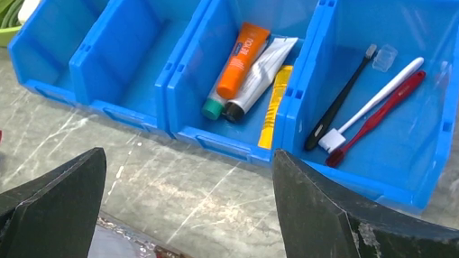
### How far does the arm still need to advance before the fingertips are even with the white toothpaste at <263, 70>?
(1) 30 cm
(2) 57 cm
(1) 30 cm

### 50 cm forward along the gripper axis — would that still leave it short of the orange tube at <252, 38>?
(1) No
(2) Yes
(1) No

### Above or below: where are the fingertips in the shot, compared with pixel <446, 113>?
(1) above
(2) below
(2) below

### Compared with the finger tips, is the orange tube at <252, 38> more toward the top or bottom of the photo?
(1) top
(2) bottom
(1) top

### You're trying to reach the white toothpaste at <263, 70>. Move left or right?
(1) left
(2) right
(2) right

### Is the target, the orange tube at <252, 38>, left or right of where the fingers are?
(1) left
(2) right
(2) right

